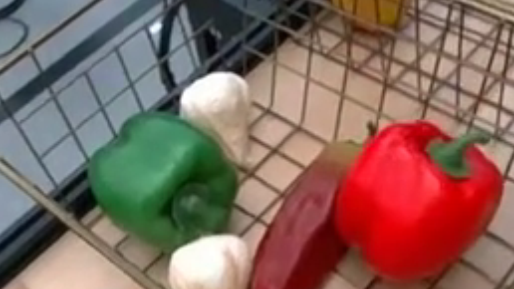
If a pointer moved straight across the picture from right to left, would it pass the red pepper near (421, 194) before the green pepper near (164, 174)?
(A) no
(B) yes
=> (B)
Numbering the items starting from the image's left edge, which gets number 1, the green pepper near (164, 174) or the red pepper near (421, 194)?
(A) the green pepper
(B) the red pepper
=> (A)
